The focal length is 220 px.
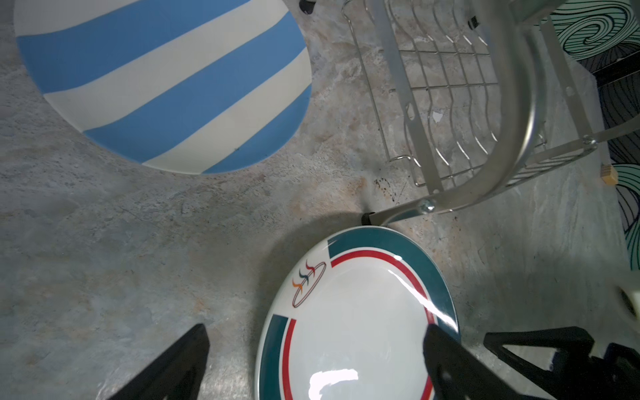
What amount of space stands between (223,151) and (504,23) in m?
0.18

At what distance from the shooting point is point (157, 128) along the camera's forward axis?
0.544 ft

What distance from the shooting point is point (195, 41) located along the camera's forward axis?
0.19 m

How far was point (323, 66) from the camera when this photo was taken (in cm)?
24.1

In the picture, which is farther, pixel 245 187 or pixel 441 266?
pixel 441 266

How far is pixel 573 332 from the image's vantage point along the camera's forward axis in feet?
0.68

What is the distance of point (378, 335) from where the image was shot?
21.4 centimetres

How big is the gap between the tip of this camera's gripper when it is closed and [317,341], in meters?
0.11

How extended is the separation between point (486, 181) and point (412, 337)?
174 mm

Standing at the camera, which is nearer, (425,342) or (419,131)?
(425,342)

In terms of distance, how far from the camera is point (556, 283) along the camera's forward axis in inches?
13.67

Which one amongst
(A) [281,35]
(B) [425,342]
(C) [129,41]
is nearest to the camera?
(B) [425,342]

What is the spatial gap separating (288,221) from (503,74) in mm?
161

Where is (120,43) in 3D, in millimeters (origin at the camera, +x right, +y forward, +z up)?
(-145, 167, 112)

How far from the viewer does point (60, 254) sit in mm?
139

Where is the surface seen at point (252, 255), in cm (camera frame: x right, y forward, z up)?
(-5.1, 18.2, -3.8)

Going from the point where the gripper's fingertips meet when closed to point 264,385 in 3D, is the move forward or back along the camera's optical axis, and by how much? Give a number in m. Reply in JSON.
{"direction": "forward", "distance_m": 0.063}

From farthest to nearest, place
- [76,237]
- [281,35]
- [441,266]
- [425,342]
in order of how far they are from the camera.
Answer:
1. [441,266]
2. [281,35]
3. [76,237]
4. [425,342]

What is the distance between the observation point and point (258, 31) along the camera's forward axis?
0.21 metres

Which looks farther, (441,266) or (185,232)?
(441,266)

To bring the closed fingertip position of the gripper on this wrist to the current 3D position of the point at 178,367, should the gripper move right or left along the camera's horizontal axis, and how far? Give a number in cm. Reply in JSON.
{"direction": "left", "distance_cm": 4.4}

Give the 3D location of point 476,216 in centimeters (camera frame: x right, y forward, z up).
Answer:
(21.4, 30.0, -1.4)

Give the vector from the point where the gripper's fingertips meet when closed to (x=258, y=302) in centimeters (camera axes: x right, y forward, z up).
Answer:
(-4.5, 8.4, -2.1)

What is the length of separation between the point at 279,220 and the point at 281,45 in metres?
0.16

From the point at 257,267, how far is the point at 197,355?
99mm

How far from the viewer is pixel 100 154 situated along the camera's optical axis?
155 mm

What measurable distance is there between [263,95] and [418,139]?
0.452 ft
